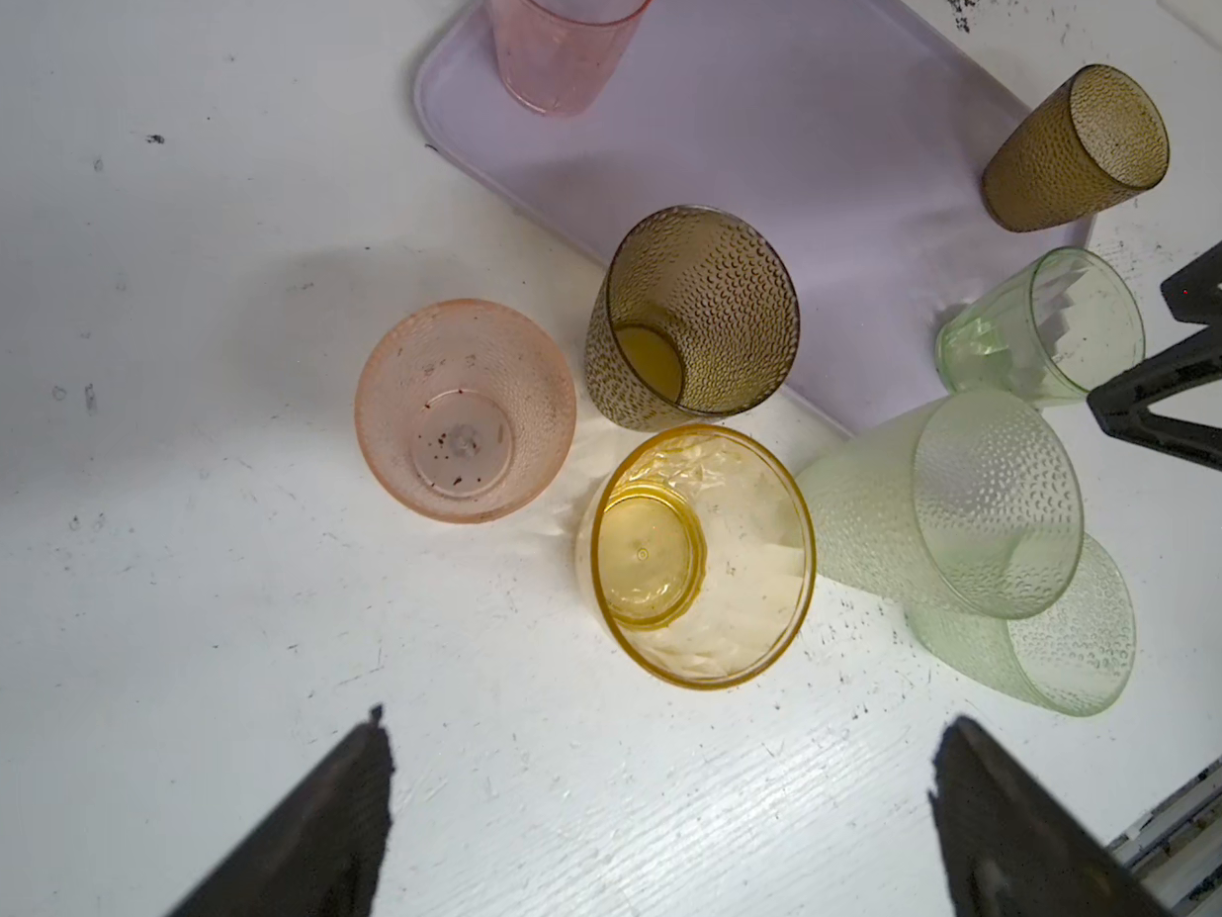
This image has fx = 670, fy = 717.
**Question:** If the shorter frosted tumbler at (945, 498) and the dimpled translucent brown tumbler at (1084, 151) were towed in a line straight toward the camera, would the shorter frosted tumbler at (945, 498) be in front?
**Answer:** yes

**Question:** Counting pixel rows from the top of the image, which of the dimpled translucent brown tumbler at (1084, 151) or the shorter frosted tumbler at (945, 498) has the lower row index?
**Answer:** the dimpled translucent brown tumbler

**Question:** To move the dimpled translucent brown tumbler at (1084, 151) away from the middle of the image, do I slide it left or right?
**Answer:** right

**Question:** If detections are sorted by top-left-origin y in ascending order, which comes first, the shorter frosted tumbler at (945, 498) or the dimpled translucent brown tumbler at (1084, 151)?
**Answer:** the dimpled translucent brown tumbler

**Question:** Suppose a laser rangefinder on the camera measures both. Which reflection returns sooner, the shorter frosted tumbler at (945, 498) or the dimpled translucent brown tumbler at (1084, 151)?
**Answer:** the shorter frosted tumbler

